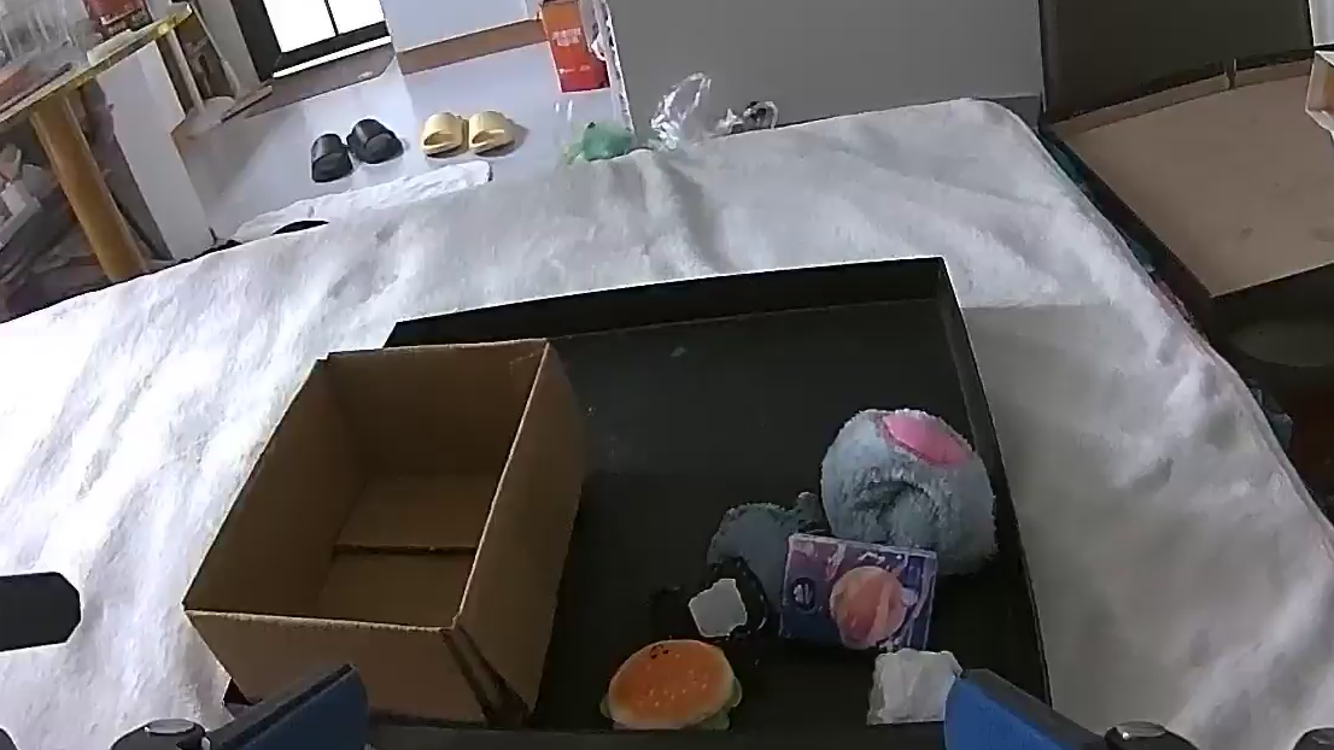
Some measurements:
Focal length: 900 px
Q1. Do you know how wide the purple packet is? Tell me briefly.
A1. Somewhere near 6.9 centimeters.

Q2. Now find how far the cardboard box @ column 497, row 552 is from the black tray @ column 750, row 409. Tell me briefly.
A2. roughly 22.2 centimeters

Q3. What is the direct line distance between the purple packet @ column 856, row 592 and the orange carton @ column 572, row 44? Tell me briefly.
A3. The distance is about 211.2 centimeters.

